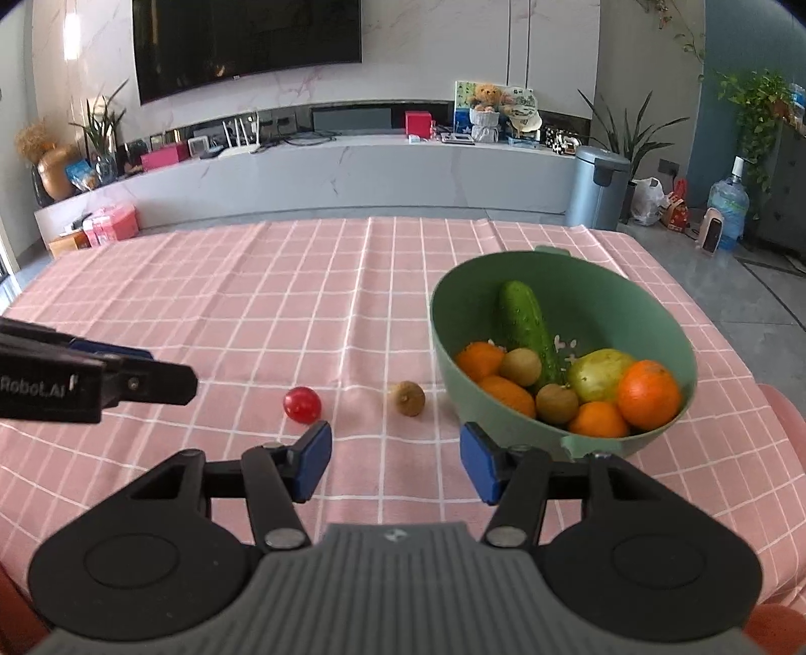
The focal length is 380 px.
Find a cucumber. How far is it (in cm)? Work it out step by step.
Pixel: (522, 317)
Edge pixels: (505, 345), (547, 327)
Apparent span = sqrt((547 - 505)^2 + (345 - 327)^2) = 46 px
Physical span ≈ 3.4 cm
Depth = focal length * physical span / apparent span = 380 * 3.4 / 46 = 28.1 cm
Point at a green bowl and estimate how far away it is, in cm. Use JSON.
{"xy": [589, 306], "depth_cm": 29.7}
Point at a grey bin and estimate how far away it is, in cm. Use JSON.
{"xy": [603, 174], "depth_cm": 117.8}
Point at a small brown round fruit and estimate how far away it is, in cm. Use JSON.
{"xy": [558, 403], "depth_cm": 20.6}
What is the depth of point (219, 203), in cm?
158.8
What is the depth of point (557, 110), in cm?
150.1
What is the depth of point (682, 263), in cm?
133.4
